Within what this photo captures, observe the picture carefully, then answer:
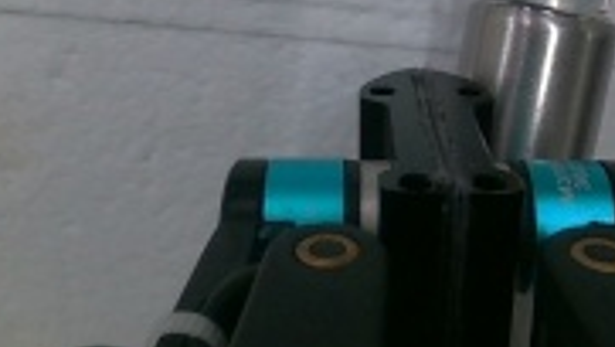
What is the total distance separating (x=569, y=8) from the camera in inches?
3.67

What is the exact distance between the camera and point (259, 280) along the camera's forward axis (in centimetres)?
6.6

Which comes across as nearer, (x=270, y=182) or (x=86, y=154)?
(x=270, y=182)

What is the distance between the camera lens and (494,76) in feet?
0.314

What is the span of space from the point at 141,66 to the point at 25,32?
0.019 meters

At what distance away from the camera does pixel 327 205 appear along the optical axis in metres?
0.077

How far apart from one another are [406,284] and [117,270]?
0.222 feet

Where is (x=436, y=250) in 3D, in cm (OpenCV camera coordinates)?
(1.3, 0.8, 7.5)

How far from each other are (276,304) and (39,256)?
0.078m

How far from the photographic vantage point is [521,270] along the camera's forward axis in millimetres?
77

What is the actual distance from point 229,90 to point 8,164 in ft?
0.127

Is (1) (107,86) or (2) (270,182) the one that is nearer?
(2) (270,182)

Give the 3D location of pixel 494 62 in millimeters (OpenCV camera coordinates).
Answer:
(25, -15, 95)

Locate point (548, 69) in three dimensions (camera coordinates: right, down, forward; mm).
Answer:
(31, -13, 93)

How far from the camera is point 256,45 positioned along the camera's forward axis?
0.119m

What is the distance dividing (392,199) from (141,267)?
2.63 inches

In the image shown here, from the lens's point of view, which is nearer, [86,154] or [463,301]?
[463,301]

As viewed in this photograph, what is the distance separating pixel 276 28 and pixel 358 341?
0.070 meters

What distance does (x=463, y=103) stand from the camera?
9.0 cm

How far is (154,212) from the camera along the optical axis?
12.6 centimetres

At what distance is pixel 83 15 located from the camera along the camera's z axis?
119 millimetres
